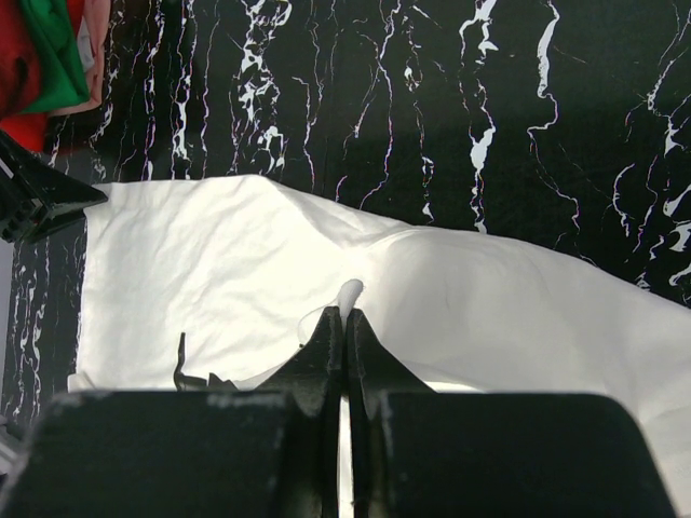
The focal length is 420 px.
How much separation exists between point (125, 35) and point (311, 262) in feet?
1.345

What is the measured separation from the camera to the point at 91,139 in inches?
21.44

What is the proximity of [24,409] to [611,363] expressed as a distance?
74.1 cm

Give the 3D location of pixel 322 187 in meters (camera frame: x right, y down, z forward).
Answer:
(-0.022, -0.062, 0.345)

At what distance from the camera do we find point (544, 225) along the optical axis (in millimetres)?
255

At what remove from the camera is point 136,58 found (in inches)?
19.63

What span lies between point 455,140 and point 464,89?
0.036 metres

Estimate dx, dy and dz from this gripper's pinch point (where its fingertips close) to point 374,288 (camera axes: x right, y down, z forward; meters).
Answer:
(0.019, -0.001, 0.160)

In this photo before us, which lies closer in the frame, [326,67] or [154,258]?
[326,67]

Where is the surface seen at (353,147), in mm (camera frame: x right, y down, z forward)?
(3, -91, 331)

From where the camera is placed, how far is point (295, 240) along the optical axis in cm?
35.3

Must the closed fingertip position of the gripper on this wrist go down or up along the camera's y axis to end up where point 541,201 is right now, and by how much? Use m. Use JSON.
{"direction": "up", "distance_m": 0.057}

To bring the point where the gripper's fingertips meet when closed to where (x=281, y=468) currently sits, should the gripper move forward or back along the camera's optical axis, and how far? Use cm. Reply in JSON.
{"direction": "back", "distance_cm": 11.3}

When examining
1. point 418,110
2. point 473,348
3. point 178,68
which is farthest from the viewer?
point 178,68

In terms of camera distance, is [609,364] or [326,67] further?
[326,67]

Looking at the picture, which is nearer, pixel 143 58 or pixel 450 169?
pixel 450 169

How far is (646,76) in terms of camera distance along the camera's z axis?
0.758ft

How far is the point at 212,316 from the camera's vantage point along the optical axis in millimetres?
401

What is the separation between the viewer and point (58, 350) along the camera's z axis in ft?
1.853

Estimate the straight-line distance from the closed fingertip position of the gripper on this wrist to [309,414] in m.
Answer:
0.108

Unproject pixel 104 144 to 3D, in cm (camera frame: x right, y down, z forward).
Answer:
(-31.0, -15.1, 52.8)

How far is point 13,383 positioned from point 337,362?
0.752m

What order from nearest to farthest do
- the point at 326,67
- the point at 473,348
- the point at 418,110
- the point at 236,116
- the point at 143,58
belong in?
the point at 473,348 → the point at 418,110 → the point at 326,67 → the point at 236,116 → the point at 143,58

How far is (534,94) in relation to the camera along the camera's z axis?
262mm

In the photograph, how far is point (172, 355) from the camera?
433 mm

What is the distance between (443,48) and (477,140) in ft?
0.245

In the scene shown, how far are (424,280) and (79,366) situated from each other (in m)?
0.478
